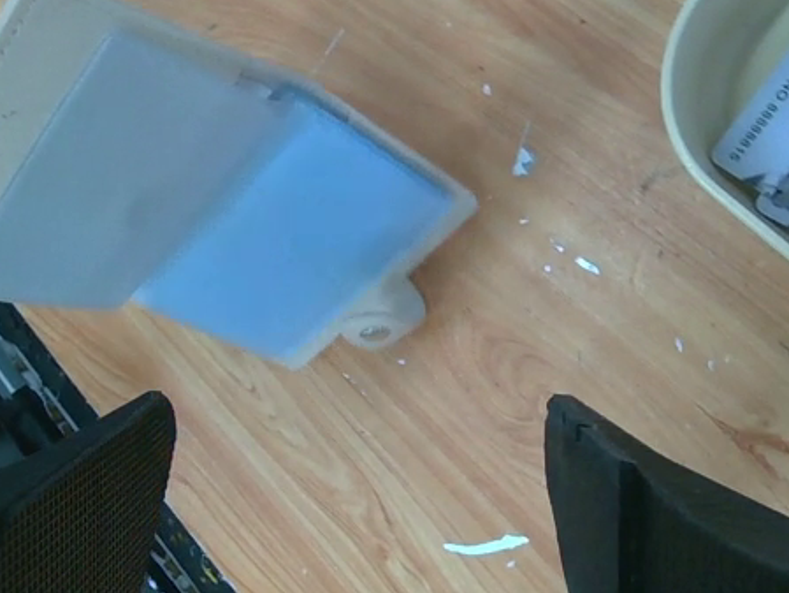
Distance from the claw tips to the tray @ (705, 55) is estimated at 5.4 inches.
